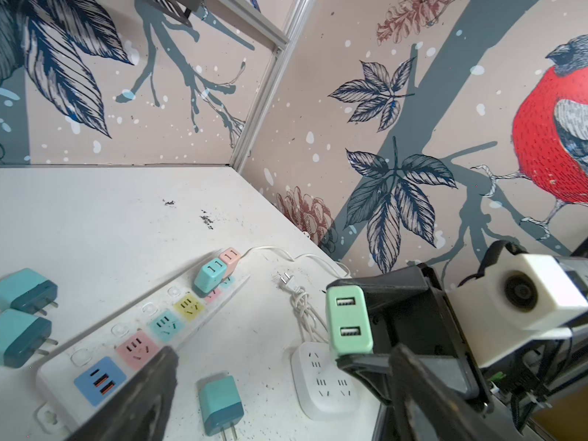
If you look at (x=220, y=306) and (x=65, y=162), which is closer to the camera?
(x=220, y=306)

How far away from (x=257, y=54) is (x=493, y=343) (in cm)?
81.5

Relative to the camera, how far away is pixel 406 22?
0.589 meters

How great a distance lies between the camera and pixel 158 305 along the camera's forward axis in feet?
1.107

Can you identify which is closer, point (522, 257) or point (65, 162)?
point (522, 257)

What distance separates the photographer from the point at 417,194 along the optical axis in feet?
2.139

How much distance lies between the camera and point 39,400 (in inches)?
9.24

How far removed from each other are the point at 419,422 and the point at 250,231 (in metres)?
0.583

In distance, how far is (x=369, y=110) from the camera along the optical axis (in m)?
0.666

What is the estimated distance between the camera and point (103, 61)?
0.467m

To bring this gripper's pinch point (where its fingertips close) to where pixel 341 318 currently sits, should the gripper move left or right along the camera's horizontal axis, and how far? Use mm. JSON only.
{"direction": "right", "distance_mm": 36}

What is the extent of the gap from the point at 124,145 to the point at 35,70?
0.668 feet

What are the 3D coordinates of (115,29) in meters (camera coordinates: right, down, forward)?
(-0.345, -0.346, 0.454)

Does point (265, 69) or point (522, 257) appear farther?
point (265, 69)

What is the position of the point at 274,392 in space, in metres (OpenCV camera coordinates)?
(-0.029, 0.234, 0.365)

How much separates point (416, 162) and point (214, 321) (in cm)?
57.4

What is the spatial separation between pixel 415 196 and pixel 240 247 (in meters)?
0.458

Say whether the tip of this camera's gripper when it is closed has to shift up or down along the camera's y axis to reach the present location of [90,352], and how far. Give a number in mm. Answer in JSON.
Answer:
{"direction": "down", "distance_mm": 84}

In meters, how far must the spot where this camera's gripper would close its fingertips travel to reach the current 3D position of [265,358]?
0.342

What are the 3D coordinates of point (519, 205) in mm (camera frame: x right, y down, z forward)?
(486, -30, 562)

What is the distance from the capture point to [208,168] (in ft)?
2.596

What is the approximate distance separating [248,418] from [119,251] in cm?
31.1

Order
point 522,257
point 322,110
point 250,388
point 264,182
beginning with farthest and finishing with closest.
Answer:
1. point 264,182
2. point 322,110
3. point 250,388
4. point 522,257

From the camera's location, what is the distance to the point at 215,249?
0.523 metres

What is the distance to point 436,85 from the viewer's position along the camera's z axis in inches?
22.95

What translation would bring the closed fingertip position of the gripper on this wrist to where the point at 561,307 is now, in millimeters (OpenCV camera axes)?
(137, -9, 35)

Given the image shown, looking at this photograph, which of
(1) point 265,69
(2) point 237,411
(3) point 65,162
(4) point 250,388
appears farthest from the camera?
(1) point 265,69
